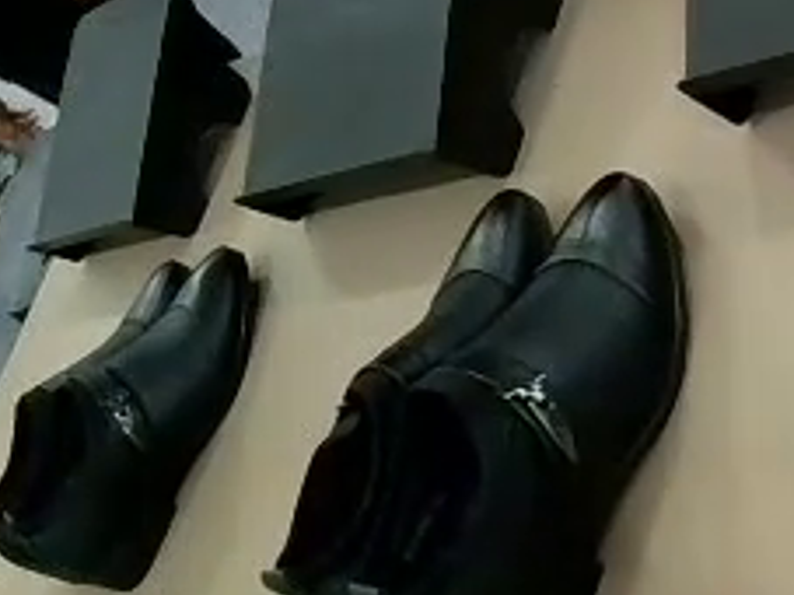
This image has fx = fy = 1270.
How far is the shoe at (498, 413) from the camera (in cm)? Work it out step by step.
Real size: about 11.1 cm
Edges: (417, 379), (633, 469)
Apparent size = sqrt((633 - 417)^2 + (469 - 379)^2) = 234 px
Distance from the camera = focal length * real size / apparent size = 1270 * 11.1 / 234 = 60.2 cm
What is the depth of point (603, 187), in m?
0.637
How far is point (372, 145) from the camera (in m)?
0.787
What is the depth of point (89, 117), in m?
1.191
